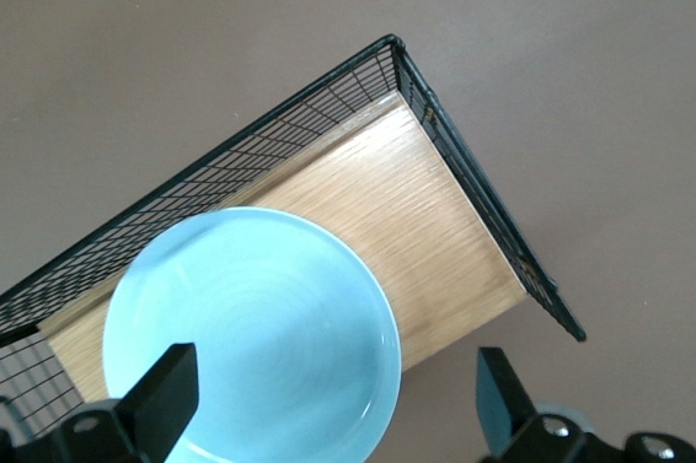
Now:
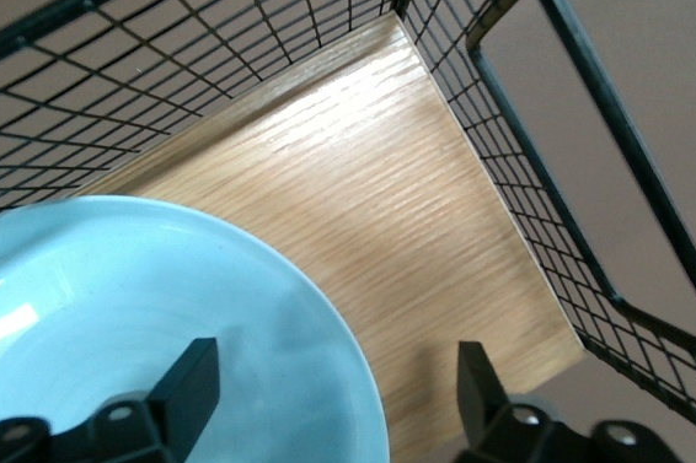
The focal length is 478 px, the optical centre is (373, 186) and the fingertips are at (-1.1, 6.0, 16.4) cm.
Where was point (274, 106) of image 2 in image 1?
[328, 150]
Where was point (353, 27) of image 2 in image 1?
[373, 100]
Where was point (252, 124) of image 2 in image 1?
[316, 161]
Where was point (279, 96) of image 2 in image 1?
[331, 144]
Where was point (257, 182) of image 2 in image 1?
[321, 194]
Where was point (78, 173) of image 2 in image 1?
[221, 195]
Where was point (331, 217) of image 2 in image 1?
[364, 214]
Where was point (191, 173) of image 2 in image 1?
[282, 191]
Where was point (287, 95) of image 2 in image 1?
[335, 143]
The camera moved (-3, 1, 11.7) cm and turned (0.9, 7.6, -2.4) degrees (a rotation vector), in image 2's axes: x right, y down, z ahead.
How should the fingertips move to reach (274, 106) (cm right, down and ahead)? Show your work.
In image 1: (328, 150)
Lens distortion: small
Without the rotation = (328, 150) rotated by (-0.9, -7.6, 2.4) degrees = (264, 154)
Disparity in y = 154 − 106 = 48 px
Pixels from centre = 154 − 186 = -32 px
Depth = (focal length × move down − pixels from centre × move ahead) ÷ disparity = (478 × 1 − (-32) × 11.7) ÷ 48 = (478 − (-374.4)) ÷ 48 = 852.4 ÷ 48 = 17.8 cm
Right of the camera = (x − centre x) × depth ÷ focal length = (274 − 373) × 17.8 ÷ 478 = -3.7 cm
Down from the camera = (y − centre y) × depth ÷ focal length = (106 − 186) × 17.8 ÷ 478 = -3.0 cm
From the fingertips = (right, down, depth) − fingertips = (-3.7, -3.0, 17.8) − (-1.1, 6.0, 16.4) = (-2.6, -9.0, 1.4) cm
If I closed now, would that point be between the fingertips? no
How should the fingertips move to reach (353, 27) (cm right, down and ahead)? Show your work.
In image 1: (373, 100)
Lens distortion: small
Without the rotation = (373, 100) rotated by (-0.9, -7.6, 2.4) degrees = (313, 106)
Disparity in y = 106 − 27 = 79 px
Pixels from centre = 106 − 186 = -80 px
Depth = (focal length × move down − pixels from centre × move ahead) ÷ disparity = (478 × 1 − (-80) × 11.7) ÷ 79 = (478 − (-936)) ÷ 79 = 1414 ÷ 79 = 17.9 cm
Right of the camera = (x − centre x) × depth ÷ focal length = (353 − 373) × 17.9 ÷ 478 = -0.7 cm
Down from the camera = (y − centre y) × depth ÷ focal length = (27 − 186) × 17.9 ÷ 478 = -6.0 cm
From the fingertips = (right, down, depth) − fingertips = (-0.7, -6.0, 17.9) − (-1.1, 6.0, 16.4) = (0.4, -12.0, 1.5) cm
If I closed now, would that point be between the fingertips? no
